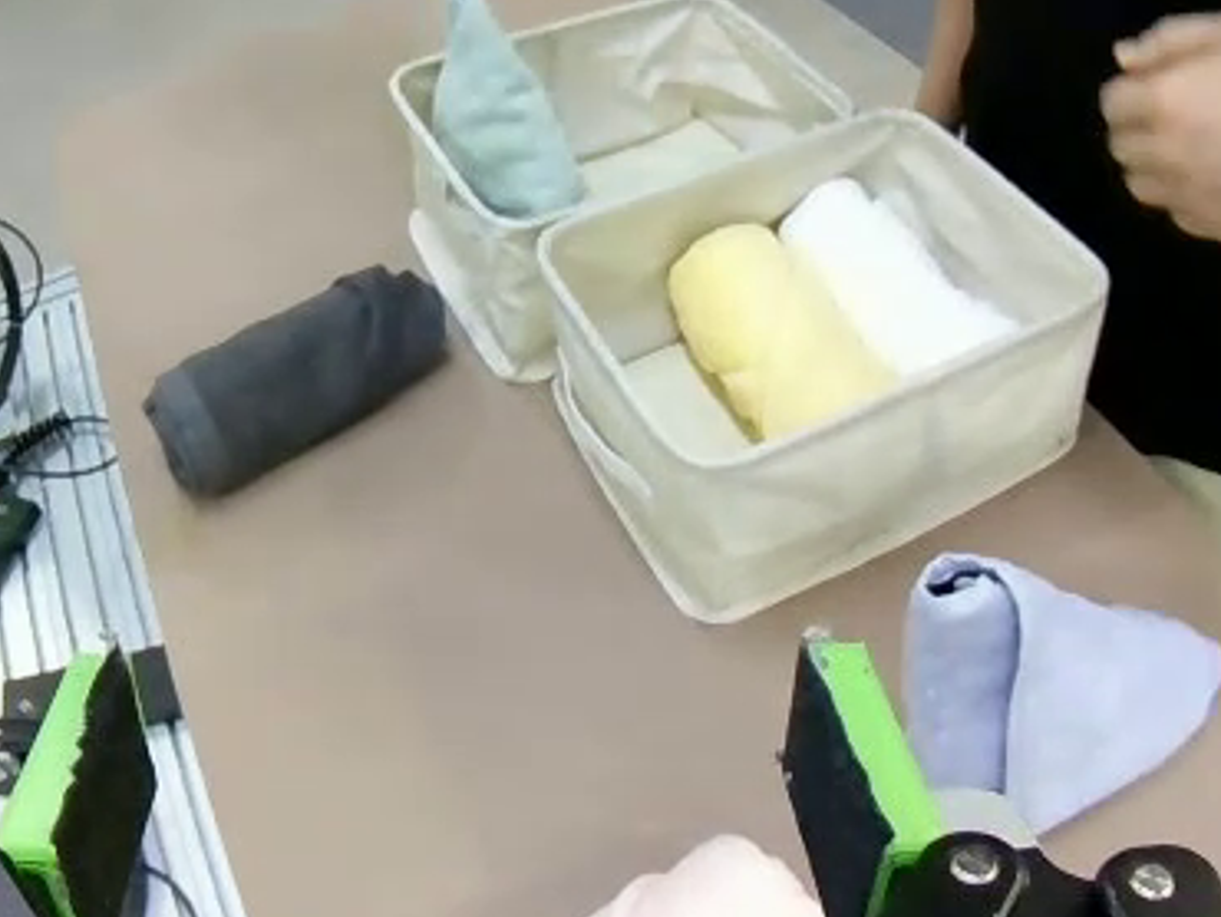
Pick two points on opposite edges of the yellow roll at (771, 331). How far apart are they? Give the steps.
True size ≈ 9.2 cm
Edges: (710, 381), (823, 290)
Apparent size = √((823 - 710)² + (381 - 290)²) = 145 px
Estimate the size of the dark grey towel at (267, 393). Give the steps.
True size ≈ 21.1 cm
Edges: (167, 449), (437, 298)
Apparent size = √((437 - 167)² + (449 - 298)²) = 309 px
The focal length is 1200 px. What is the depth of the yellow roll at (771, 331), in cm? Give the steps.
Depth = focal length × true size / apparent size = 1200 × 9.2 / 145 = 76.1 cm
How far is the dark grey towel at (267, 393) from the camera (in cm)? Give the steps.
Depth = focal length × true size / apparent size = 1200 × 21.1 / 309 = 81.9 cm
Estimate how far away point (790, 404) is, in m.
0.681
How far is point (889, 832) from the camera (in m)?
0.100
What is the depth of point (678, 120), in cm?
97.4
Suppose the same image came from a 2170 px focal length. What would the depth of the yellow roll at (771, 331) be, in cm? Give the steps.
Depth = focal length × true size / apparent size = 2170 × 9.2 / 145 = 137.7 cm
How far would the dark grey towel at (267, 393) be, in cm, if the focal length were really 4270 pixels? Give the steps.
Depth = focal length × true size / apparent size = 4270 × 21.1 / 309 = 291.6 cm
